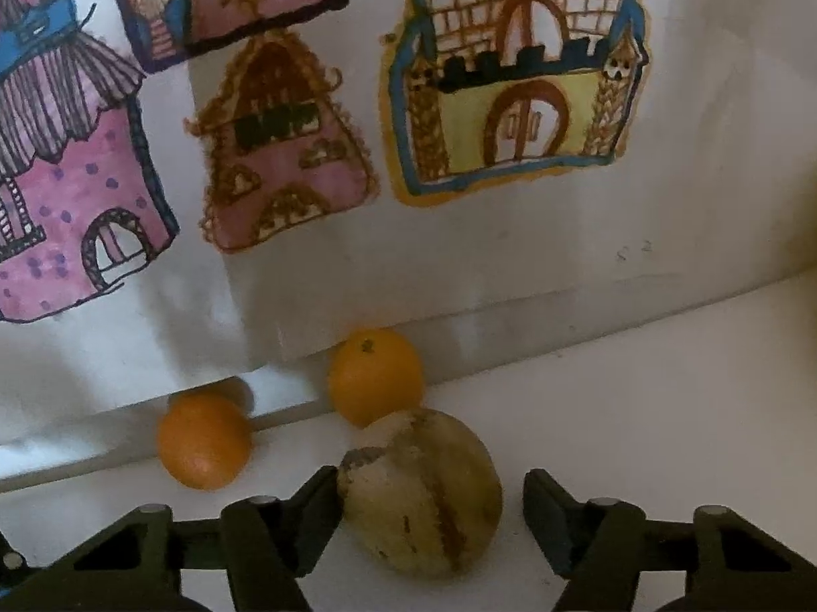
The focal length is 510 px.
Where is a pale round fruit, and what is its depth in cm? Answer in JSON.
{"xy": [418, 483], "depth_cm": 12.9}
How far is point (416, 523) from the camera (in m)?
0.128
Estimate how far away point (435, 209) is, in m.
0.147
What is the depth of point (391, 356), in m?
0.164
